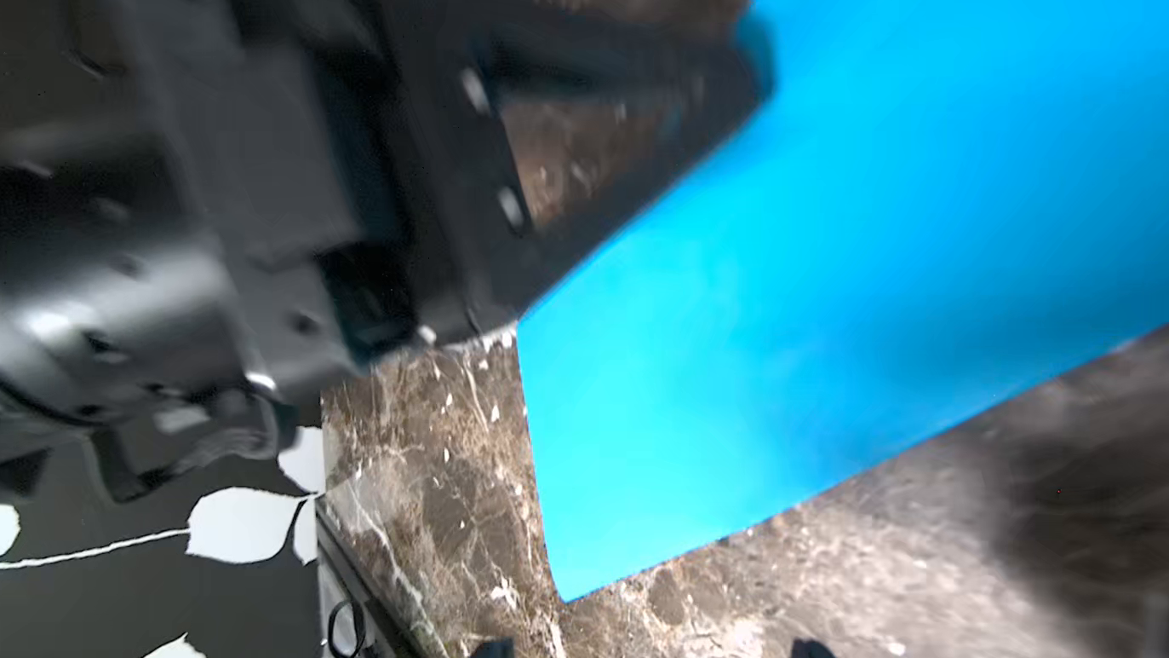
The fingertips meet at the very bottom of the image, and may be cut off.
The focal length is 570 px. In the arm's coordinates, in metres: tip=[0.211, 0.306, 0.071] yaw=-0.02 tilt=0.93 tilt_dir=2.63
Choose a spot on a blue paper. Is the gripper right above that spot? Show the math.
Blue paper: at (1116, 22)
Spot straight below the gripper: (843, 549)
Error right in the image ≈ 0.045 m
Error up in the image ≈ 0.096 m
Image right, in the arm's axes = (cos(yaw), sin(yaw)) = (cos(-0.02), sin(-0.02)) = (1.000, -0.020)
Image up, in the arm's axes = (-sin(yaw), cos(yaw)) = (0.020, 1.000)
Move = error right · image right + error up · image up = 0.045 · (1.000, -0.020) + 0.096 · (0.020, 1.000) = (0.047, 0.095) m
Goal = tip + move = (0.211, 0.306) + (0.047, 0.095) = (0.258, 0.401) m
Distance to move = √(0.047² + 0.095²) = 0.106 m
Lined up (within 0.02 m)? 0.106 ≥ 0.02, so no
